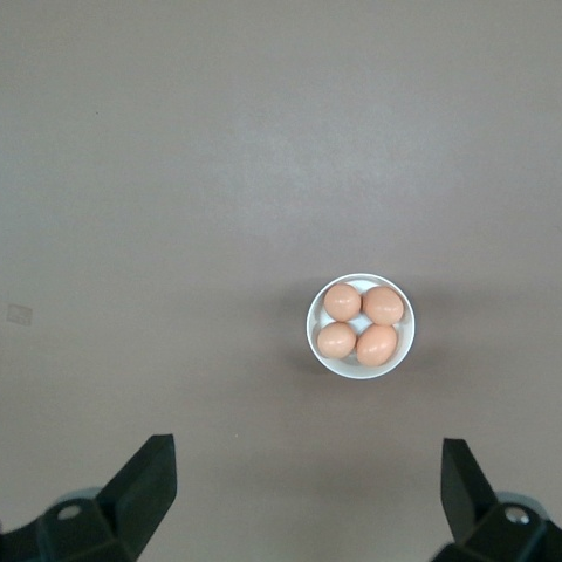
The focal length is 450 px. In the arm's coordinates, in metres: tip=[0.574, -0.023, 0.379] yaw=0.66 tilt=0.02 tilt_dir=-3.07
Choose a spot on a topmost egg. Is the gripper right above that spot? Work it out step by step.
Topmost egg: pixel (341, 299)
Spot straight below the gripper: (334, 306)
Offset right in the image ≈ 0.008 m
Offset up in the image ≈ 0.007 m
Image right, in the arm's axes = (cos(yaw), sin(yaw)) = (cos(0.66), sin(0.66)) = (0.790, 0.613)
Image up, in the arm's axes = (-sin(yaw), cos(yaw)) = (-0.613, 0.790)
Move = offset right × image right + offset up × image up = 0.008 × (0.790, 0.613) + 0.007 × (-0.613, 0.790) = (0.002, 0.010) m
Target = tip + move = (0.574, -0.023) + (0.002, 0.010) = (0.576, -0.013) m
Length of the move = √(0.002² + 0.010²) = 0.010 m
Lined up (within 0.02 m)? 0.010 < 0.02, so yes
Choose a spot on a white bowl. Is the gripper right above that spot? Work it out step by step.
White bowl: pixel (348, 368)
Spot straight below the gripper: (334, 306)
Offset right in the image ≈ 0.015 m
Offset up in the image ≈ -0.076 m
Image right, in the arm's axes = (cos(yaw), sin(yaw)) = (cos(0.66), sin(0.66)) = (0.790, 0.613)
Image up, in the arm's axes = (-sin(yaw), cos(yaw)) = (-0.613, 0.790)
Move = offset right × image right + offset up × image up = 0.015 × (0.790, 0.613) + (-0.076) × (-0.613, 0.790) = (0.058, -0.051) m
Target = tip + move = (0.574, -0.023) + (0.058, -0.051) = (0.632, -0.074) m
Length of the move = √(0.058² + (-0.051)²) = 0.077 m
Lined up (within 0.02 m)? 0.077 ≥ 0.02, so no
